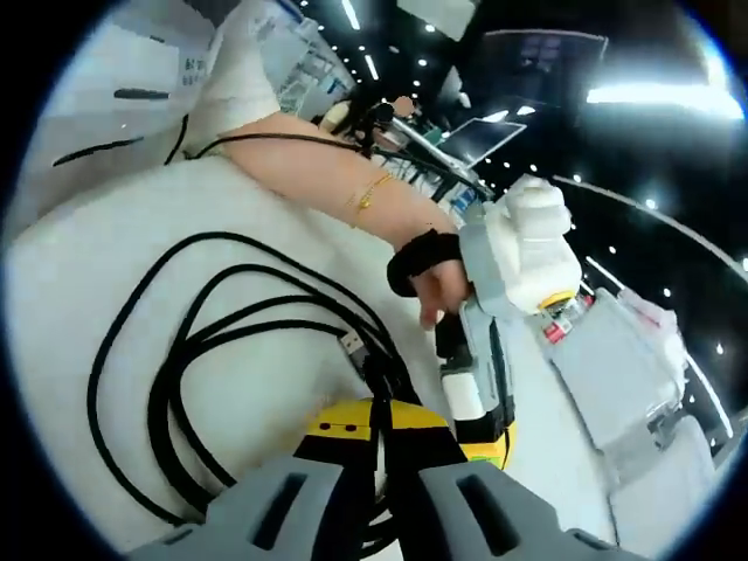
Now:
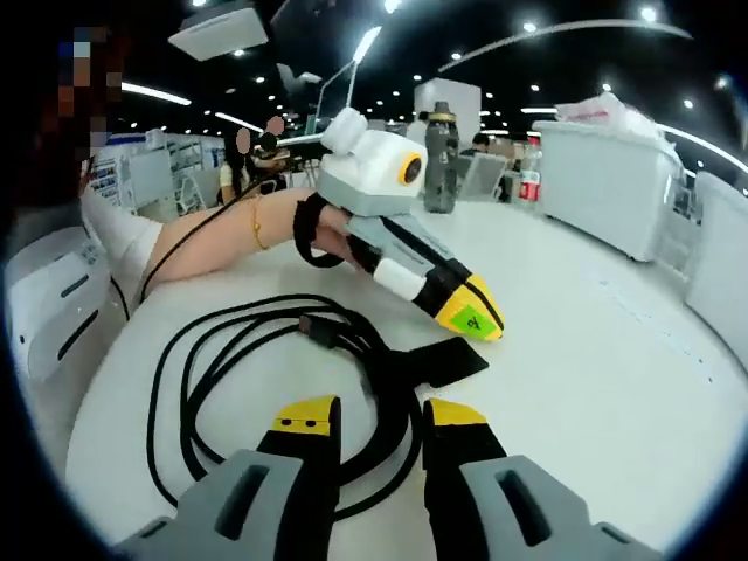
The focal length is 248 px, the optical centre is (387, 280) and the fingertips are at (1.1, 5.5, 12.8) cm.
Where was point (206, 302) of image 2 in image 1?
[248, 217]
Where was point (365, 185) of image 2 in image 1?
[516, 291]
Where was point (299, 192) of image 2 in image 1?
[434, 214]
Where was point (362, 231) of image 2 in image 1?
[471, 326]
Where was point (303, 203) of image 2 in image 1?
[434, 234]
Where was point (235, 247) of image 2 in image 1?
[323, 196]
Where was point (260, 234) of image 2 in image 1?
[363, 213]
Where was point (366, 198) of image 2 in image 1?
[504, 300]
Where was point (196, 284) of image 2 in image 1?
[251, 188]
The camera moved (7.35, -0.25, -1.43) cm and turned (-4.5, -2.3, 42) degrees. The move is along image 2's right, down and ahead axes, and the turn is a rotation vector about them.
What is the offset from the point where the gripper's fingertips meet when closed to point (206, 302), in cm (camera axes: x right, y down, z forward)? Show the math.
Match in image 1: (248, 217)
Lens distortion: too large to triangulate
Estimated depth ≈ 19.9 cm
Right of the camera ≈ -18.1 cm
Down from the camera ≈ 2.1 cm
Offset = (right, down, depth) − fingertips = (-18.1, 2.1, 19.9) − (1.1, 5.5, 12.8) = (-19.2, -3.4, 7.1) cm
Would the fingertips close on that exact spot? no
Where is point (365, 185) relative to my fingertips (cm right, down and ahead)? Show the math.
Match in image 1: (516, 291)
Lens distortion: small
Corrected for the turn = (516, 291) rotated by (4.5, 2.3, -42) degrees = (496, 177)
Disparity in x = 496 − 365 = 131 px
Pixels from centre = 496 − 387 = 109 px
Depth = (focal length × move right − pixels from centre × move ahead) / disparity = (248 × 7.35 − 109 × (-1.43)) / 131 = (1822.8 − (-155.87)) / 131 = 1978.67 / 131 = 15.1 cm
Right of the camera ≈ -1.4 cm
Down from the camera ≈ -6.1 cm
Offset = (right, down, depth) − fingertips = (-1.4, -6.1, 15.1) − (1.1, 5.5, 12.8) = (-2.5, -11.6, 2.3) cm
Would the fingertips close on that exact spot? no
